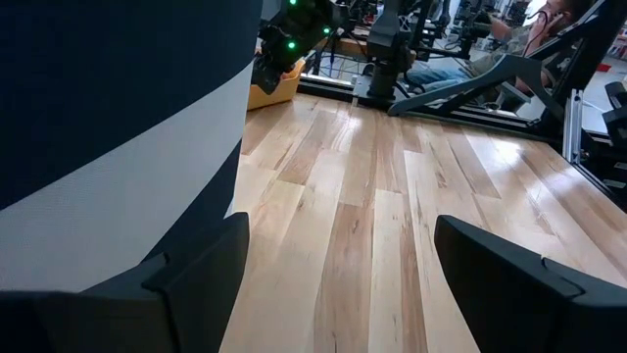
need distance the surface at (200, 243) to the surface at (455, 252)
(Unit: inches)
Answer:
2.9 inches
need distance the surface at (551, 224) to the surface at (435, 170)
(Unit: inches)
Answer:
6.7 inches
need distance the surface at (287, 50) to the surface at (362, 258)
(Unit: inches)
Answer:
14.7 inches
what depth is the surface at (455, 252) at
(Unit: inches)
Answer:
3.7 inches
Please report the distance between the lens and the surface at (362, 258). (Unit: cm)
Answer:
31.1 centimeters
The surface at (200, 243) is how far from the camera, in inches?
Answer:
3.1 inches
